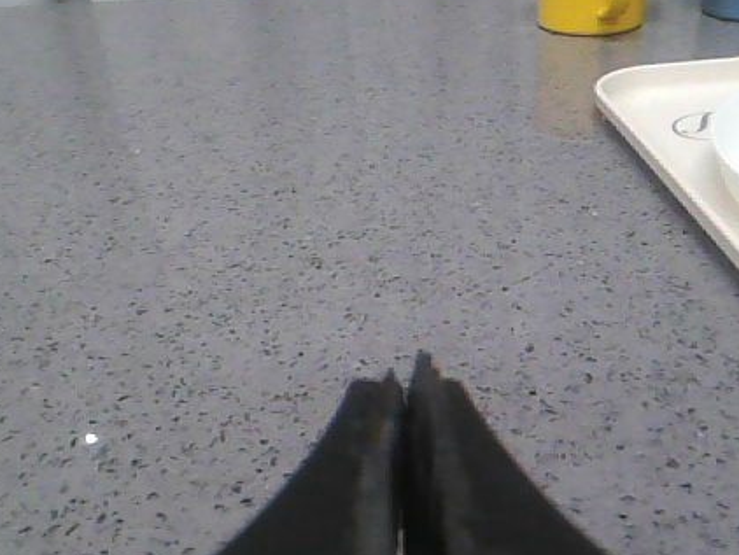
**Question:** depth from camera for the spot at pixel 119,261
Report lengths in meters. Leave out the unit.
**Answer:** 0.31

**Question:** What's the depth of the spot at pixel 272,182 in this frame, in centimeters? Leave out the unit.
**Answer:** 36

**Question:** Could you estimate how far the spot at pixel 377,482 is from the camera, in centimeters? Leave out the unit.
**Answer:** 9

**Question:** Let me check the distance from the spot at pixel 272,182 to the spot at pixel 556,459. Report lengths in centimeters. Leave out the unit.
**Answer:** 20

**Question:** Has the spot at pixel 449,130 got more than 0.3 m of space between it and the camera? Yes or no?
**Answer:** yes

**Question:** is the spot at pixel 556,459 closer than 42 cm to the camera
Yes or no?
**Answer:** yes

